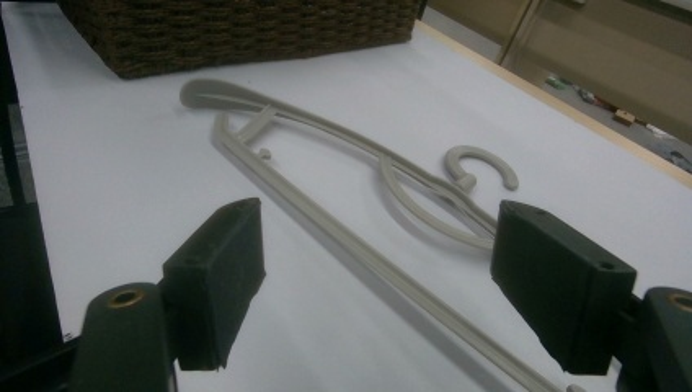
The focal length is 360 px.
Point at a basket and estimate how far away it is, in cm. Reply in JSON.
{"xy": [152, 36], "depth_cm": 29.7}
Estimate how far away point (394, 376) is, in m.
0.168
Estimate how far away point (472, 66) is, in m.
0.476
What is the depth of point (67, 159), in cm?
22.9
